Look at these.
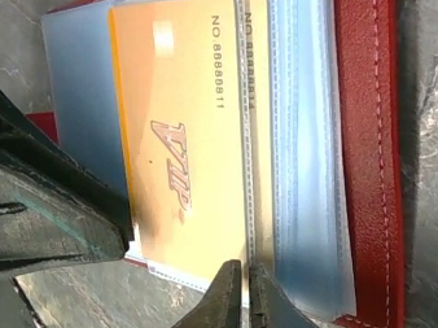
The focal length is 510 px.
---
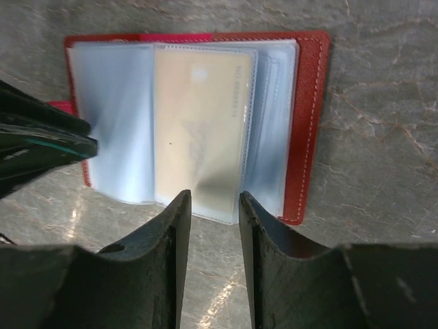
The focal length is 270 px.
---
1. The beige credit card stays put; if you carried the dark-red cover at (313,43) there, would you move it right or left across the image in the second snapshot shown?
left
